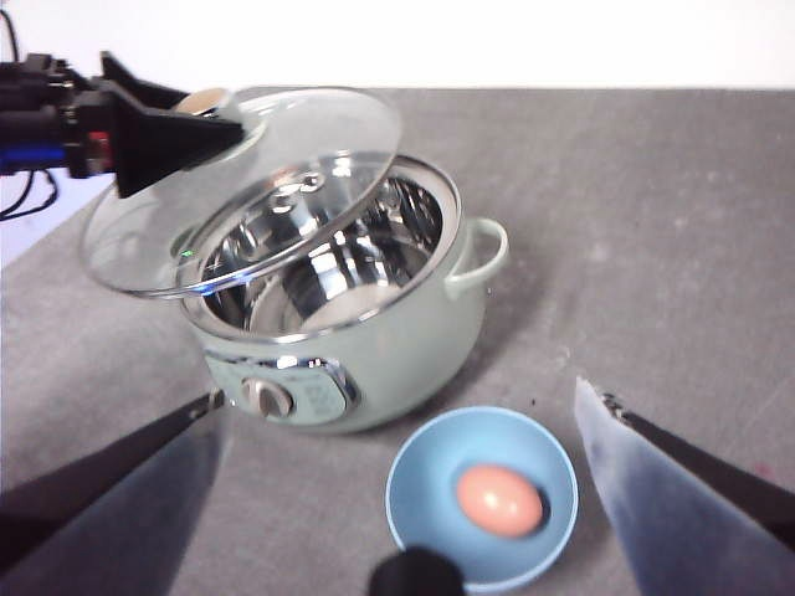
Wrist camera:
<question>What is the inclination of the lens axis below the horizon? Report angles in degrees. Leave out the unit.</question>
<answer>43</answer>
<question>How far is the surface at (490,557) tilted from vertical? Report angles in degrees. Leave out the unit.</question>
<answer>78</answer>
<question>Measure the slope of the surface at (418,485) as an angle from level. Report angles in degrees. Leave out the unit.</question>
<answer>63</answer>
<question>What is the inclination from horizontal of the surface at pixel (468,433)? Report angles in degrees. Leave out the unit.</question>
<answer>67</answer>
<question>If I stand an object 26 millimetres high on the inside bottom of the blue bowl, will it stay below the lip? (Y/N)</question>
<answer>Y</answer>
